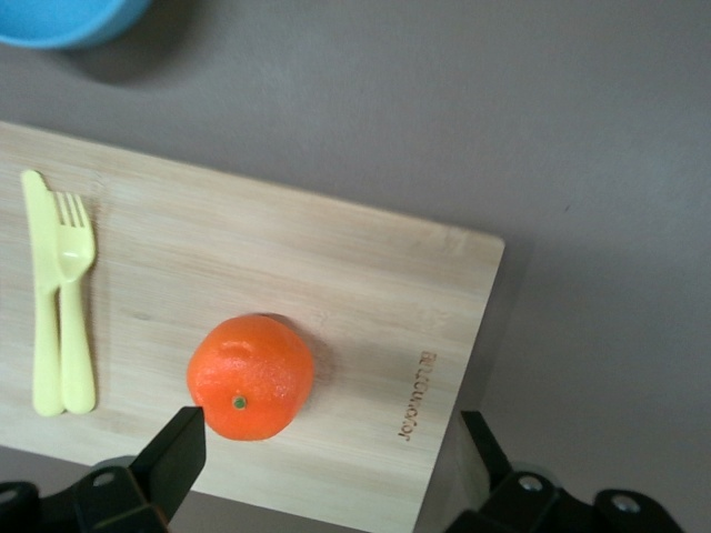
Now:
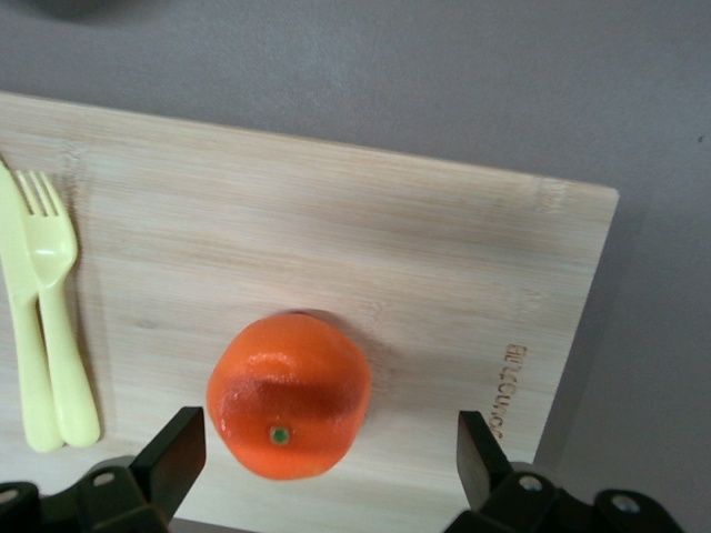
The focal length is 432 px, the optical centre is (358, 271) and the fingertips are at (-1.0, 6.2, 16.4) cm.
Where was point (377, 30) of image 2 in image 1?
[337, 110]
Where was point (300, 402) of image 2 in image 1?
[257, 379]
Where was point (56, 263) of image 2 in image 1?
[77, 264]
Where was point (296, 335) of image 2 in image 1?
[258, 331]
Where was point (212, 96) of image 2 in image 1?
[211, 146]
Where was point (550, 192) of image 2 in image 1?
[455, 239]
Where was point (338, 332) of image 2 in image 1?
[292, 332]
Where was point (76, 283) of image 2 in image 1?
[90, 280]
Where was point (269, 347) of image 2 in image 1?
[237, 337]
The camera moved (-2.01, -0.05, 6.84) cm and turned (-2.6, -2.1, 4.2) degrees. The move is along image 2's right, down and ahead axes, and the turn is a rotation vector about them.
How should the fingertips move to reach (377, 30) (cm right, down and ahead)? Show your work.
In image 1: (337, 110)
Lens distortion: small
Corrected for the turn = (337, 110) rotated by (2.6, 2.1, -4.2) degrees = (340, 89)
Disparity in y = 89 - 30 = 59 px
Pixels from centre = 89 - 271 = -182 px
Depth = (focal length * move down - pixels from centre * move ahead) / disparity = (432 * (-0.05) - (-182) * 6.84) / 59 = (-21.6 - (-1244.88)) / 59 = 1223.28 / 59 = 20.7 cm
Right of the camera ≈ 0.9 cm
Down from the camera ≈ -11.7 cm
Offset = (right, down, depth) - fingertips = (0.9, -11.7, 20.7) - (-1.0, 6.2, 16.4) = (1.9, -17.9, 4.3) cm
Between the fingers? no
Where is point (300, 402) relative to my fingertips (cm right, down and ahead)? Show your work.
In image 1: (257, 379)
Lens distortion: small
Corrected for the turn = (257, 379) rotated by (2.6, 2.1, -4.2) degrees = (282, 364)
Disparity in y = 364 - 402 = -38 px
Pixels from centre = 364 - 271 = 93 px
Depth = (focal length * move down - pixels from centre * move ahead) / disparity = (432 * (-0.05) - 93 * 6.84) / (-38) = (-21.6 - 636.12) / (-38) = -657.72 / (-38) = 17.3 cm
Right of the camera = (x - centre x) * depth / focal length = (300 - 358) * 17.3 / 432 = -2.3 cm
Down from the camera = (y - centre y) * depth / focal length = (402 - 271) * 17.3 / 432 = 5.2 cm
Offset = (right, down, depth) - fingertips = (-2.3, 5.2, 17.3) - (-1.0, 6.2, 16.4) = (-1.3, -1.0, 0.9) cm
Between the fingers? maybe
